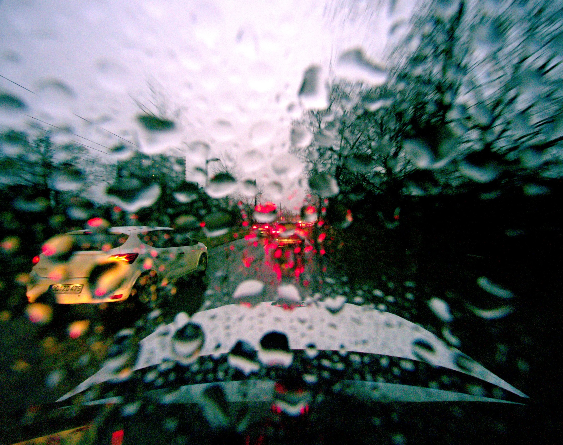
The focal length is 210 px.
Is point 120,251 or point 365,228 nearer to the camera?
point 120,251

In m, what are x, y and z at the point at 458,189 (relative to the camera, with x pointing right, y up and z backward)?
(6.76, 1.24, -8.23)

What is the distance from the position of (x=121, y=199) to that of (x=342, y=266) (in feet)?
126

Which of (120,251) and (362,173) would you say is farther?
(362,173)

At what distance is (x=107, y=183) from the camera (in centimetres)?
3112

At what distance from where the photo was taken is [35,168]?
84.6ft

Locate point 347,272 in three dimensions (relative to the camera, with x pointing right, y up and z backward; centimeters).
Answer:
(179, -146, -606)

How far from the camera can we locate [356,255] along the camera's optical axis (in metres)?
7.67

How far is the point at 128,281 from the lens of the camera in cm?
345

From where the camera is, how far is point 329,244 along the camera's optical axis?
1158 cm

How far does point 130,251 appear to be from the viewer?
3594mm

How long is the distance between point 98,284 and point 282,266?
790 cm

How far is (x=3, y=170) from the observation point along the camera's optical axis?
1884cm

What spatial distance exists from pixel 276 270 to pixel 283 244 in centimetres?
129

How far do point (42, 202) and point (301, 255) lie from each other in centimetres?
3630

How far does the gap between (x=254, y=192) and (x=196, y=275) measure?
25.9 meters

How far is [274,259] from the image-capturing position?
1047 centimetres

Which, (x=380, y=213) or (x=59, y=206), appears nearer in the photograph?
(x=380, y=213)

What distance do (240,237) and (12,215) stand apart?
24355 mm

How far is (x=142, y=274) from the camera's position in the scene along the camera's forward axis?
3789 millimetres

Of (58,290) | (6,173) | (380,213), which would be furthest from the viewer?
(6,173)

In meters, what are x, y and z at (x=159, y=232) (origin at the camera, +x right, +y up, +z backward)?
(-2.70, -0.23, -4.53)

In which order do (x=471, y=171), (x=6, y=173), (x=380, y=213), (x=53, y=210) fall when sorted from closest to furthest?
(x=471, y=171) → (x=380, y=213) → (x=6, y=173) → (x=53, y=210)
